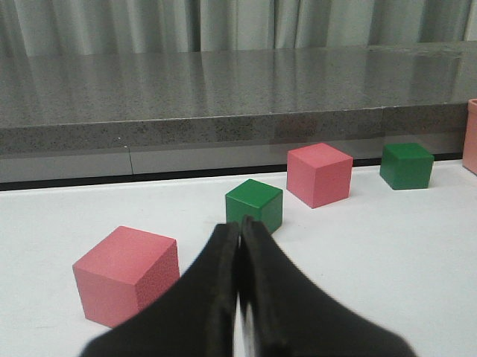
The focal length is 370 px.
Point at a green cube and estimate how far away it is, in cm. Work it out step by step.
Position in the image: (406, 163)
Edges: (406, 143), (406, 189)
Apparent size = 189 - 143 = 46 px
Real size ≈ 6.4 cm
Depth = focal length · real size / apparent size = 370 · 6.4 / 46 = 51.5 cm
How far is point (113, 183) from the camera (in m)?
0.537
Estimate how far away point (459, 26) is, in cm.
105.3
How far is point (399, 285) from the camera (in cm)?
34.7
